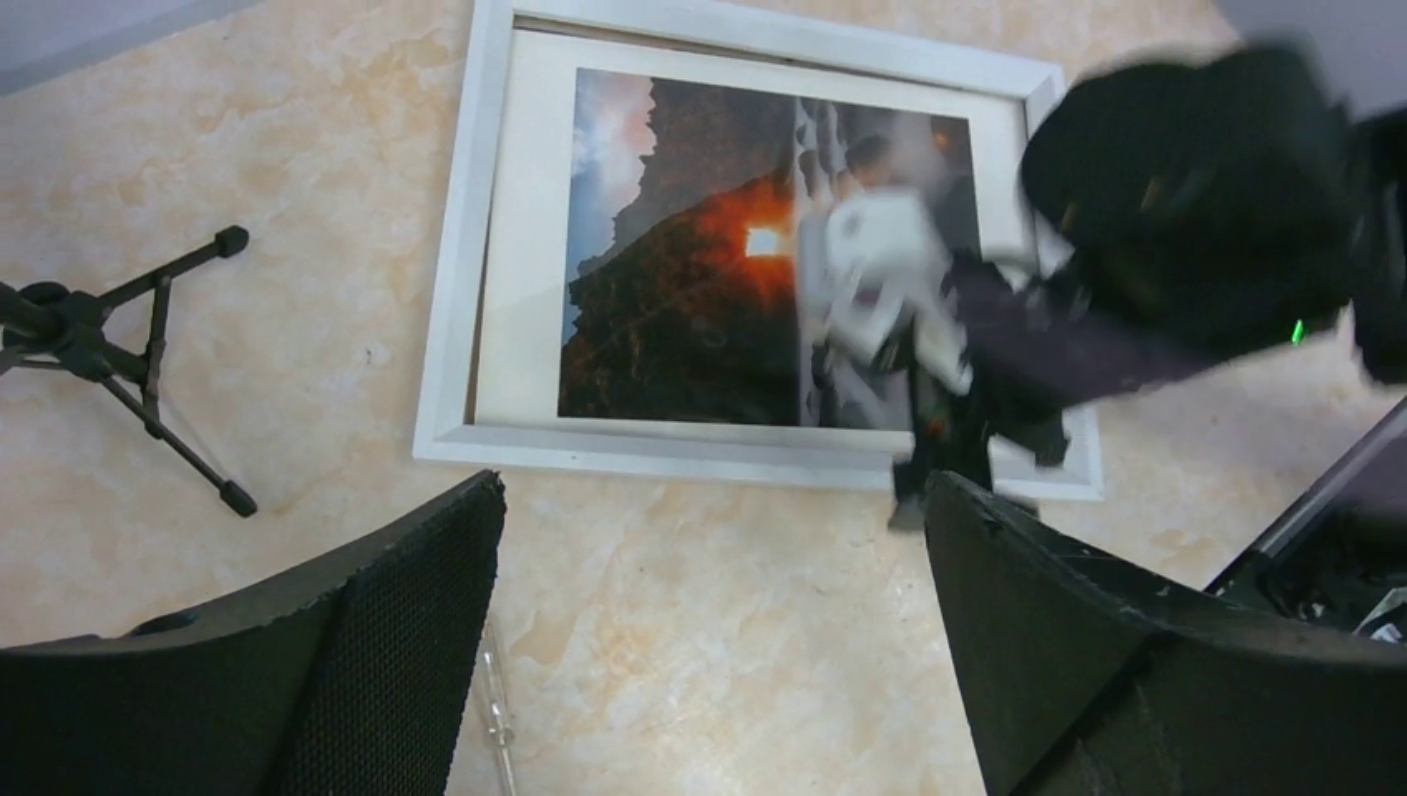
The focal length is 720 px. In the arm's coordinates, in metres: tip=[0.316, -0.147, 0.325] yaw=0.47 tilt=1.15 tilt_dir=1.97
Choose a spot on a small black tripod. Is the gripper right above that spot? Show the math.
Small black tripod: at (55, 315)
Going straight down, the gripper lands at: (635, 563)
Offset right in the picture ≈ -0.276 m
Offset up in the picture ≈ 0.103 m
Picture right, in the arm's axes = (cos(yaw), sin(yaw)) = (cos(0.47), sin(0.47)) = (0.892, 0.453)
Picture up, in the arm's axes = (-sin(yaw), cos(yaw)) = (-0.453, 0.892)
Move = offset right × picture right + offset up × picture up = -0.276 × (0.892, 0.453) + 0.103 × (-0.453, 0.892) = (-0.293, -0.033) m
New position = tip + move = (0.316, -0.147) + (-0.293, -0.033) = (0.023, -0.180) m
Distance to move = √((-0.293)² + (-0.033)²) = 0.295 m
Lined up (within 0.02 m)? 0.295 ≥ 0.02, so no
